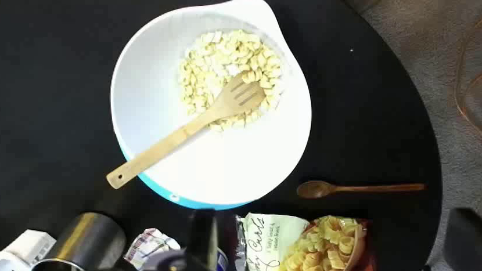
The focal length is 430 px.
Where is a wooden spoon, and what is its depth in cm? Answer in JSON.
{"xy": [362, 190], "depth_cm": 80.1}
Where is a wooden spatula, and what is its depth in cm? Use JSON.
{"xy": [171, 143], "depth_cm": 66.0}
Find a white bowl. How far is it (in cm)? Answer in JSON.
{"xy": [141, 81], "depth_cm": 63.1}
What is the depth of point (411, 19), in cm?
132.6
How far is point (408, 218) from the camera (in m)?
0.82
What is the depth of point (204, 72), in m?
0.70
